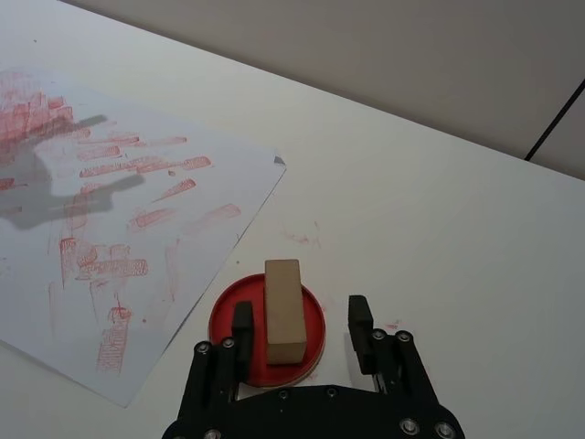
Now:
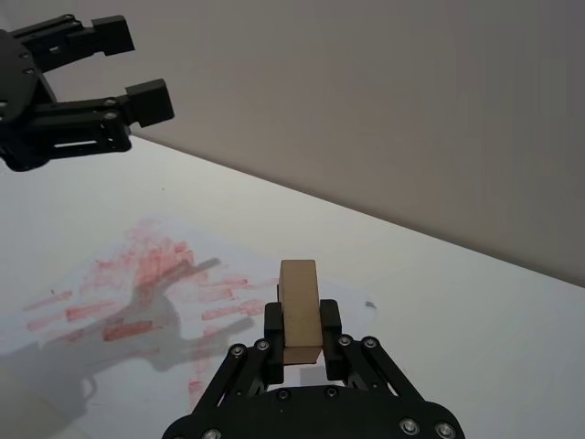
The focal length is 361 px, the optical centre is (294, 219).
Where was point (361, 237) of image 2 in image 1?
[276, 98]
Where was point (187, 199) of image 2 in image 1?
[68, 53]
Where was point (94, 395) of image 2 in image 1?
out of view
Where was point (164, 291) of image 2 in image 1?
[33, 148]
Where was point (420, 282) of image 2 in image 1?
[335, 141]
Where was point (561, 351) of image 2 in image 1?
[467, 203]
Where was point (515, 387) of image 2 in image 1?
[420, 235]
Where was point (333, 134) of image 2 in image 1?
out of view
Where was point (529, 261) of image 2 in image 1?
[449, 126]
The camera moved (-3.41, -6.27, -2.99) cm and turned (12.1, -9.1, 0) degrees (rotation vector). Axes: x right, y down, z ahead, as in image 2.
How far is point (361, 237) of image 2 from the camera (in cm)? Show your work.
Same point in image 1: (276, 98)
Lens distortion: small
Corrected for the turn = (276, 98) rotated by (-12.1, 9.1, 0) degrees = (333, 178)
Parallax in y = 178 - 237 = -59 px
Pixels from centre = 178 - 219 = -41 px
Depth = (focal length * move down - pixels from centre * move ahead) / parallax = (361 * (-6.27) - (-41) * (-2.99)) / (-59) = (-2263.47 - 122.59) / (-59) = -2386.06 / (-59) = 40.4 cm
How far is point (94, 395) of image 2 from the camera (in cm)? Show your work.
Same point in image 1: out of view, so can't triangulate
Estimated depth ~ 27.3 cm
